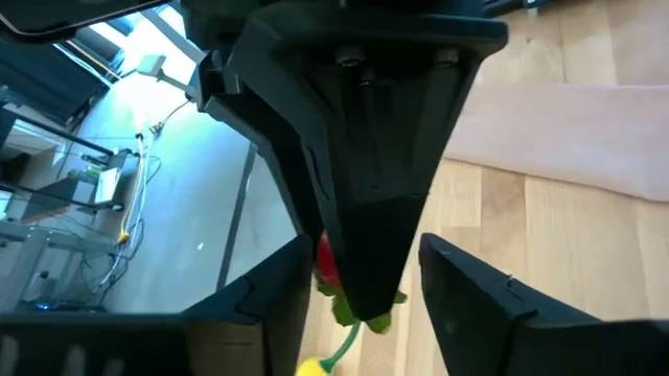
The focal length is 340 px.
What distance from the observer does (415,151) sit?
86 mm

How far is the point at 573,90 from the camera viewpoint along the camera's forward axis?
38.0cm

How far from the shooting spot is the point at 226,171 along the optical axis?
7.377ft

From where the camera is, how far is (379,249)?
0.096 m

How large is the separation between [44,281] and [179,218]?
4.029ft

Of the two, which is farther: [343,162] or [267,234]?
[267,234]

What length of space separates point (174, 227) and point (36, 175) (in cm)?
252.5

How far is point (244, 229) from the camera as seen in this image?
197.0 centimetres

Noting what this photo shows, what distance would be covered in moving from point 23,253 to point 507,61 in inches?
118.69

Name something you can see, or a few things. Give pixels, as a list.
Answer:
- strawberry (325, 260)

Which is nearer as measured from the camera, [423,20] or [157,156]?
[423,20]

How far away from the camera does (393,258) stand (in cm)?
9.9

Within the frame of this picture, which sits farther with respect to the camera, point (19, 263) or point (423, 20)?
point (19, 263)

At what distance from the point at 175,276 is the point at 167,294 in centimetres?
11.6

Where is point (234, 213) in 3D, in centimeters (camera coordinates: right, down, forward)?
(-62.2, 13.3, 204.6)

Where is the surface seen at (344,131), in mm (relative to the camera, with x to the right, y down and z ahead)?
(2, -15, 83)

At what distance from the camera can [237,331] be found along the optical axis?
0.049 meters

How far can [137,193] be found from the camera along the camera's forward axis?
286.7 centimetres
